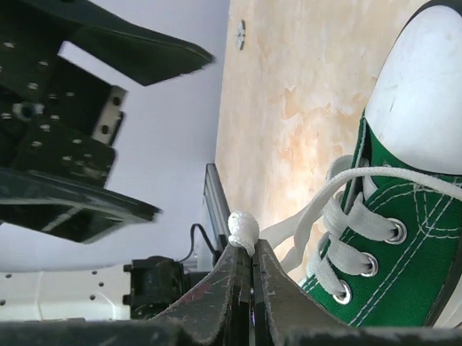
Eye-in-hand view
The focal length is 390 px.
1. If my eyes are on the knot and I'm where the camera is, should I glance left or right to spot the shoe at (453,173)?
right
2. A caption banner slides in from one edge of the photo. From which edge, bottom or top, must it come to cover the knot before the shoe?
bottom
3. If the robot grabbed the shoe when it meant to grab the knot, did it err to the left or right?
right
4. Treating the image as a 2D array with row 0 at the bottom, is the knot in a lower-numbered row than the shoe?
yes
